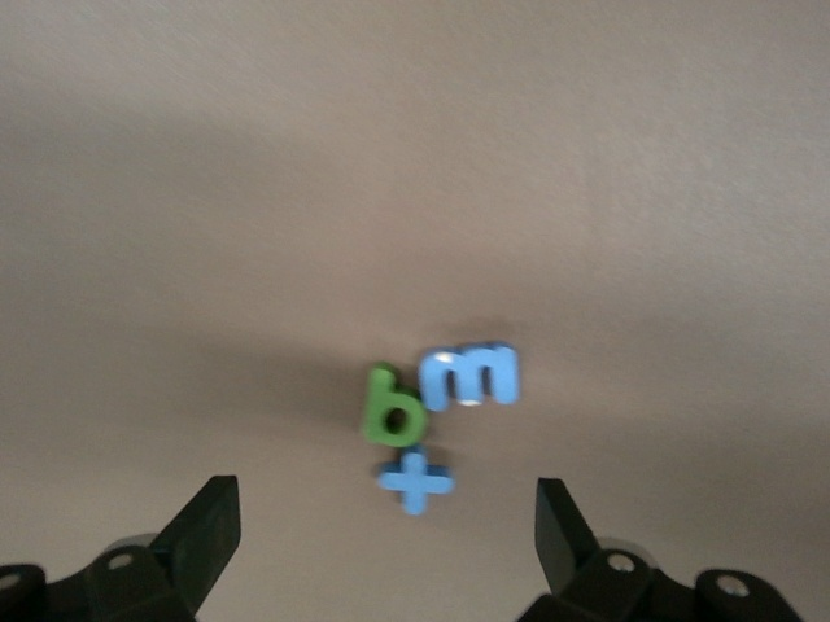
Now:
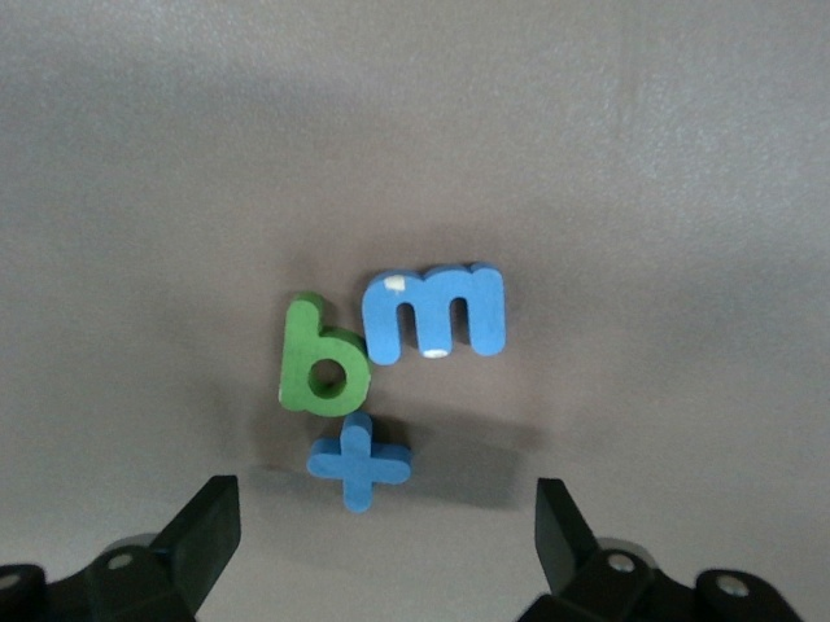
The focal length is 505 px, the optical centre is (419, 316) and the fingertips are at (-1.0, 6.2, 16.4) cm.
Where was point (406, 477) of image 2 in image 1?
[450, 489]
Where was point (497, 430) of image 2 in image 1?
[515, 456]
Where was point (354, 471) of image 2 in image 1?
[412, 484]
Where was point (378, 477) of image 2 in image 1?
[429, 489]
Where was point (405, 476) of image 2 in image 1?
[449, 488]
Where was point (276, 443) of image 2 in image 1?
[359, 465]
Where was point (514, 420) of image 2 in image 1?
[526, 448]
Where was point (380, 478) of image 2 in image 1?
[431, 490]
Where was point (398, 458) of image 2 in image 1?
[445, 475]
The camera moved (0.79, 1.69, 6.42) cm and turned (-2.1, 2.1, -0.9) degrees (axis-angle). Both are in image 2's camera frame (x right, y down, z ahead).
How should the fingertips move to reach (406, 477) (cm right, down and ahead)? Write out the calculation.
In image 1: (450, 489)
Lens distortion: small
With the camera's turn undone = (450, 489) rotated by (2.1, -2.1, 0.9) degrees = (429, 469)
Disparity in x = 429 − 406 = 23 px
Pixels from centre = 429 − 419 = 10 px
Depth = (focal length × move right − pixels from centre × move ahead) / disparity = (505 × 0.79 − 10 × 6.42) / 23 = (398.95 − 64.2) / 23 = 334.75 / 23 = 14.6 cm
Right of the camera = (x − centre x) × depth / focal length = (406 − 419) × 14.6 / 505 = -0.4 cm
Down from the camera = (y − centre y) × depth / focal length = (477 − 316) × 14.6 / 505 = 4.7 cm
From the fingertips = (right, down, depth) − fingertips = (-0.4, 4.7, 14.6) − (-1.0, 6.2, 16.4) = (0.6, -1.5, -1.8) cm
If I closed now, would that point be between the fingertips? maybe
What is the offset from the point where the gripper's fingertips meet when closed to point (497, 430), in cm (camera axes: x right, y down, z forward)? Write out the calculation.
In image 1: (515, 456)
Lens distortion: small
With the camera's turn undone = (515, 456) rotated by (2.1, -2.1, 0.9) degrees = (493, 437)
Disparity in y = 437 − 430 = 7 px, too small to triangulate
Depth ≈ 14.9 cm
Right of the camera = (x − centre x) × depth / focal length = (497 − 419) × 14.9 / 505 = 2.3 cm
Down from the camera = (y − centre y) × depth / focal length = (430 − 316) × 14.9 / 505 = 3.4 cm
From the fingertips = (right, down, depth) − fingertips = (2.3, 3.4, 14.9) − (-1.0, 6.2, 16.4) = (3.3, -2.8, -1.5) cm
If I closed now, would that point be between the fingertips? no
